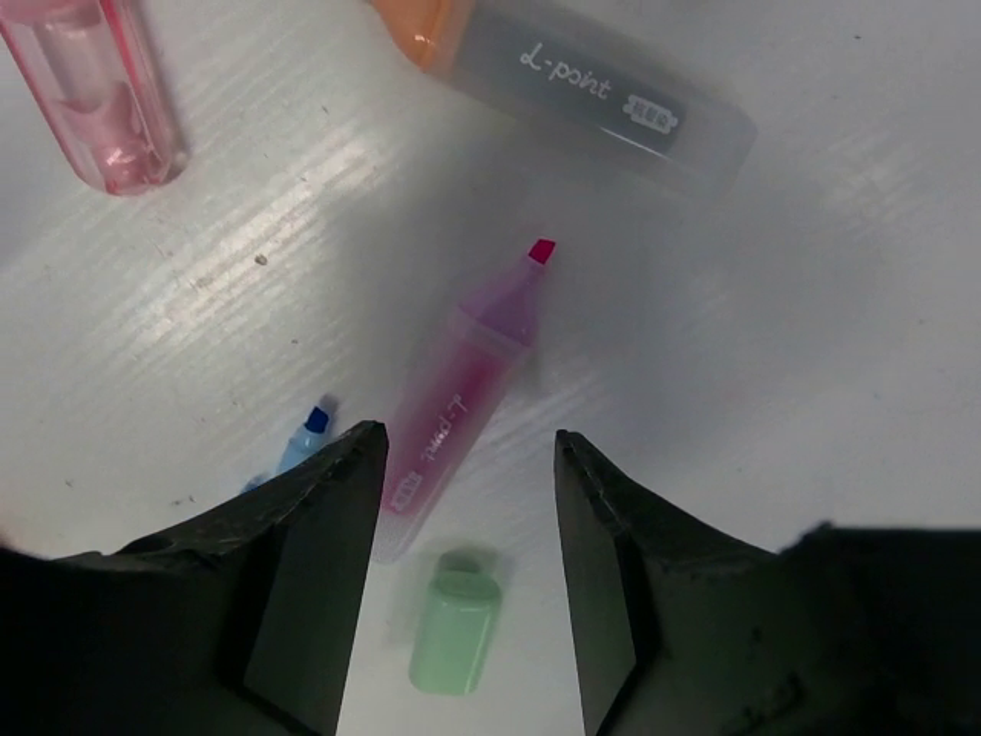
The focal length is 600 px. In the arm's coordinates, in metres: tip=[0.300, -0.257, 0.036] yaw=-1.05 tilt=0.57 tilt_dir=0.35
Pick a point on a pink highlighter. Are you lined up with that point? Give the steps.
Pink highlighter: pixel (445, 413)
Going straight down, the gripper lands at: (463, 423)
Offset right in the picture ≈ -0.005 m
Offset up in the picture ≈ 0.003 m
Picture right, in the arm's axes = (cos(yaw), sin(yaw)) = (cos(-1.05), sin(-1.05)) = (0.498, -0.867)
Picture up, in the arm's axes = (-sin(yaw), cos(yaw)) = (0.867, 0.498)
Move = offset right · picture right + offset up · picture up = -0.005 · (0.498, -0.867) + 0.003 · (0.867, 0.498) = (0.000, 0.006) m
Goal = tip + move = (0.300, -0.257) + (0.000, 0.006) = (0.300, -0.251) m
Length of the move = √(0.000² + 0.006²) = 0.006 m
Lined up (within 0.02 m)? 0.006 < 0.02, so yes
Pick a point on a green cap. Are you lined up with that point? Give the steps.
Green cap: pixel (465, 598)
Going straight down, the gripper lands at: (463, 423)
Offset right in the picture ≈ 0.000 m
Offset up in the picture ≈ -0.056 m
Picture right, in the arm's axes = (cos(yaw), sin(yaw)) = (cos(-1.05), sin(-1.05)) = (0.498, -0.867)
Picture up, in the arm's axes = (-sin(yaw), cos(yaw)) = (0.867, 0.498)
Move = offset right · picture right + offset up · picture up = 0.000 · (0.498, -0.867) + (-0.056) · (0.867, 0.498) = (-0.049, -0.028) m
Goal = tip + move = (0.300, -0.257) + (-0.049, -0.028) = (0.251, -0.285) m
Length of the move = √((-0.049)² + (-0.028)²) = 0.056 m
Lined up (within 0.02 m)? 0.056 ≥ 0.02, so no
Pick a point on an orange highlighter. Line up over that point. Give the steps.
Orange highlighter: pixel (529, 57)
Going straight down, the gripper lands at: (463, 423)
Offset right in the picture ≈ 0.015 m
Offset up in the picture ≈ 0.087 m
Picture right, in the arm's axes = (cos(yaw), sin(yaw)) = (cos(-1.05), sin(-1.05)) = (0.498, -0.867)
Picture up, in the arm's axes = (-sin(yaw), cos(yaw)) = (0.867, 0.498)
Move = offset right · picture right + offset up · picture up = 0.015 · (0.498, -0.867) + 0.087 · (0.867, 0.498) = (0.083, 0.030) m
Goal = tip + move = (0.300, -0.257) + (0.083, 0.030) = (0.383, -0.227) m
Length of the move = √(0.083² + 0.030²) = 0.088 m
Already lined up (within 0.02 m)? 0.088 ≥ 0.02, so no
